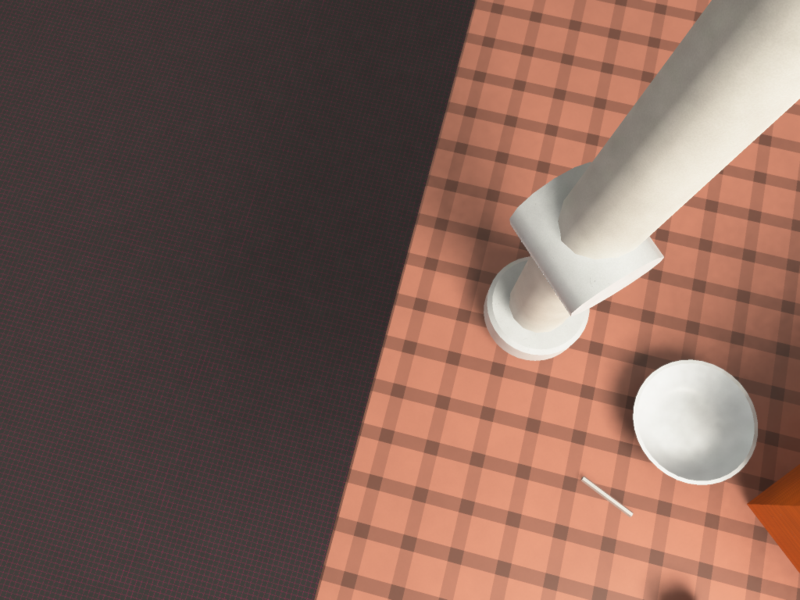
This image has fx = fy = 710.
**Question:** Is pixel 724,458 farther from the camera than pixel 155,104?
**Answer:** nope

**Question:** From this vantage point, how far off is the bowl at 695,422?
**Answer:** 61.1cm

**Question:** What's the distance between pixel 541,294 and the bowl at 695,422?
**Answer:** 21.4cm

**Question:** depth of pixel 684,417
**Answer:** 61.2cm

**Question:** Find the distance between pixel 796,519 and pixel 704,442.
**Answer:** 9.3cm

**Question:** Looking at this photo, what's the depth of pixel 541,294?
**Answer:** 50.8cm

